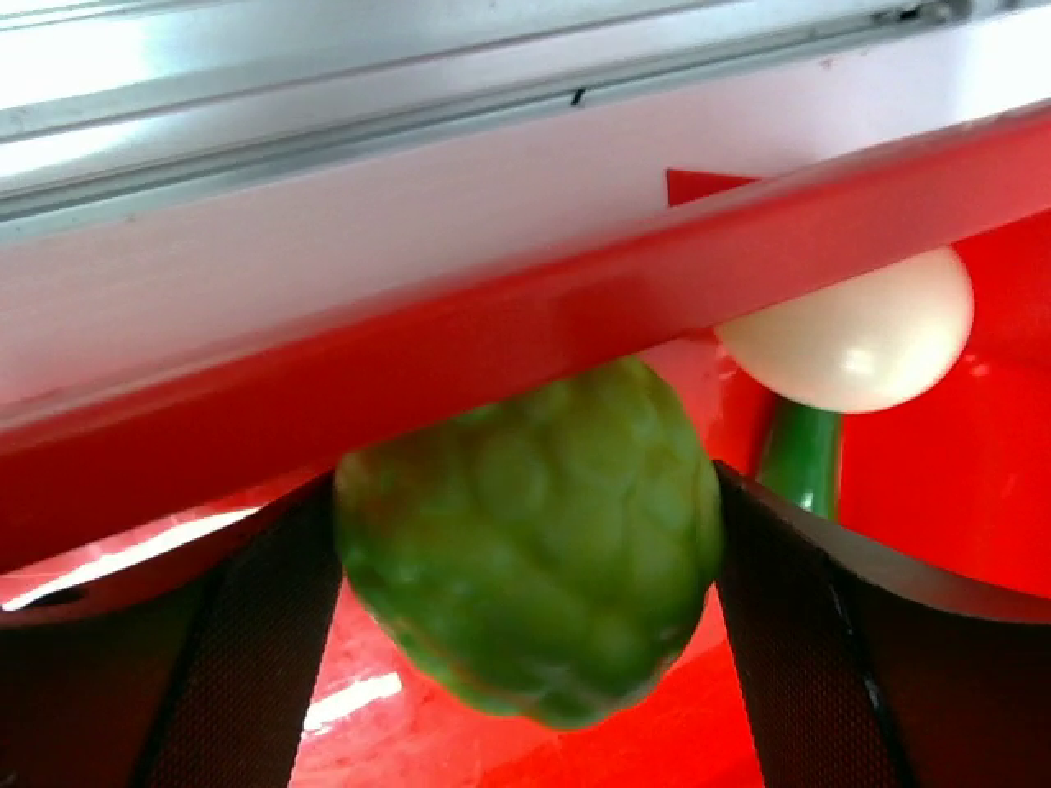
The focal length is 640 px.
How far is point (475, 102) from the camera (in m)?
0.15
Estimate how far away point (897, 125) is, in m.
0.17
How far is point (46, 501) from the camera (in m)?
0.07
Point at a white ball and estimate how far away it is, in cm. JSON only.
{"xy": [854, 337], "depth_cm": 14.6}
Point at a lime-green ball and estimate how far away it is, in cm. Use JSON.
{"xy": [526, 544], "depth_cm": 9.7}
